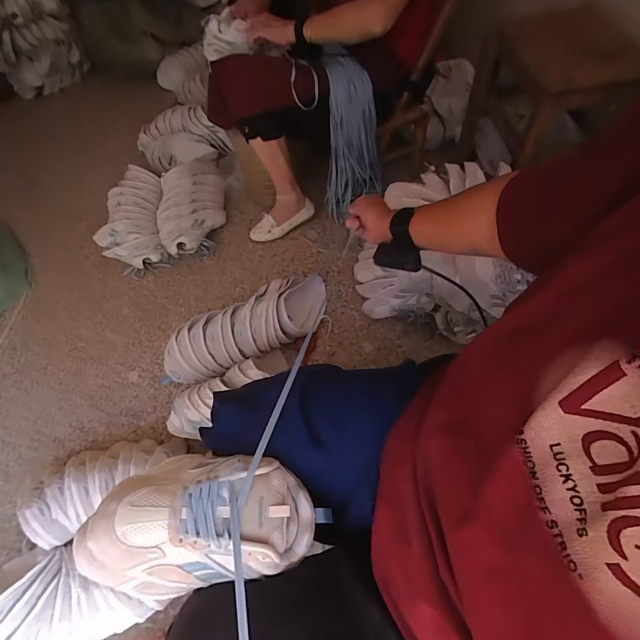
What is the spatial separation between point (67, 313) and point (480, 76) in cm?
144.4

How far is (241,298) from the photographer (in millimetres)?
1089

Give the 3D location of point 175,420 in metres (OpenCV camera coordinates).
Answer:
(-0.326, 0.227, 0.778)

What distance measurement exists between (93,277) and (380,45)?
3.678 ft

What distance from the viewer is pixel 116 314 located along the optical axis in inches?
43.56

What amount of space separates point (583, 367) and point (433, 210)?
342mm

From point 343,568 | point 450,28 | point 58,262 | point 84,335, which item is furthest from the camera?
point 58,262

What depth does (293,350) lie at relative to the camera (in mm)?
949

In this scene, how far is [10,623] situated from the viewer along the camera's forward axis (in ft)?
1.928

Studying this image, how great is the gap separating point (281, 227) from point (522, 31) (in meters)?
0.835

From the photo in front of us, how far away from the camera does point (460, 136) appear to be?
114.5 cm

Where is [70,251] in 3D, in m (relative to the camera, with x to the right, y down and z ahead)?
(-0.921, -0.252, 1.272)

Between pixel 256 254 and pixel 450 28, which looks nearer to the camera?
pixel 450 28

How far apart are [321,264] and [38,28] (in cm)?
216.5

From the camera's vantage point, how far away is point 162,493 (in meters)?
0.372

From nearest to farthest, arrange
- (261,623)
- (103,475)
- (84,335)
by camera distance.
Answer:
(261,623)
(103,475)
(84,335)

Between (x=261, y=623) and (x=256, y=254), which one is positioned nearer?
(x=261, y=623)

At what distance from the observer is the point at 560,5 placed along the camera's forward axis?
90.4cm

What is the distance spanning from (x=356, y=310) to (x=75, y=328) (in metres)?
0.889

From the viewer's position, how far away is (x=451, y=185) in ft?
2.670

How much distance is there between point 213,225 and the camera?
1.186m

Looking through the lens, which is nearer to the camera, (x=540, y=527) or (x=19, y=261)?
(x=540, y=527)

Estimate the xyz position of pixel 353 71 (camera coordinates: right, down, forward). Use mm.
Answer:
(78, -579, 802)
